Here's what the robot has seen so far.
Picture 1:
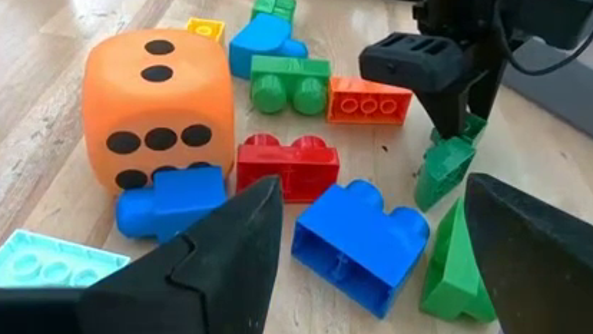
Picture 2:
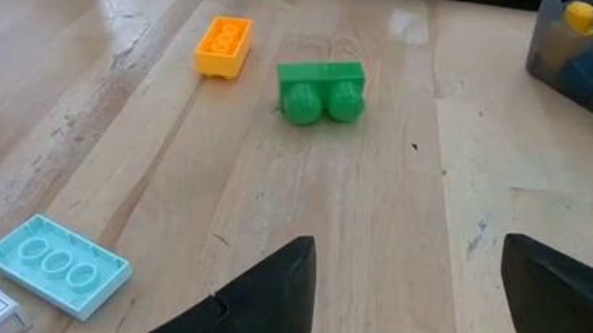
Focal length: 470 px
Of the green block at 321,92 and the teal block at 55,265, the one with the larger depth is the green block.
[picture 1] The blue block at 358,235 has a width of 6.5cm.
